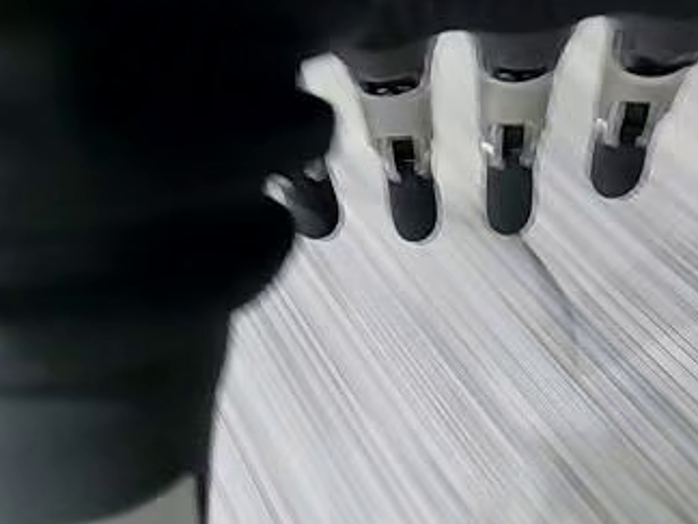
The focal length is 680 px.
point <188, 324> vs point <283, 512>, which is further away point <283, 512>
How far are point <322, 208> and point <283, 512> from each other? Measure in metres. 0.462
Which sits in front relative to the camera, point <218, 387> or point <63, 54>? point <63, 54>
